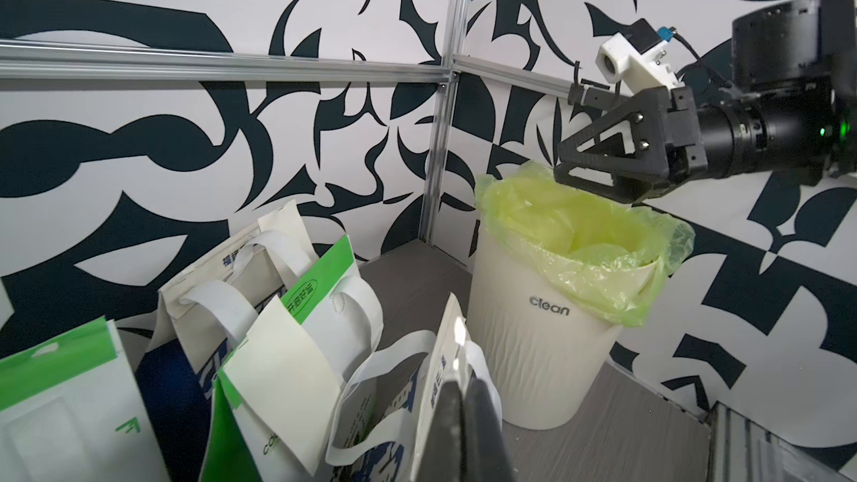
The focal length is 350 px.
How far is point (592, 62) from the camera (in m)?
0.651
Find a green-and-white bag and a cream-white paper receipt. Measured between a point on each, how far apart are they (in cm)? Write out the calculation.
Green-and-white bag: pixel (269, 481), depth ≈ 27.8 cm
Cream-white paper receipt: pixel (279, 373), depth ≈ 28.3 cm
Gap across the image ≈ 7.9 cm
Depth gap = 28.3 - 27.8 = 0.5 cm
Total distance = √(gap across the image² + depth gap²) = √(7.9² + 0.5²) = 7.9 cm
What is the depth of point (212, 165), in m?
0.514
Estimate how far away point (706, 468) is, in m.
0.538
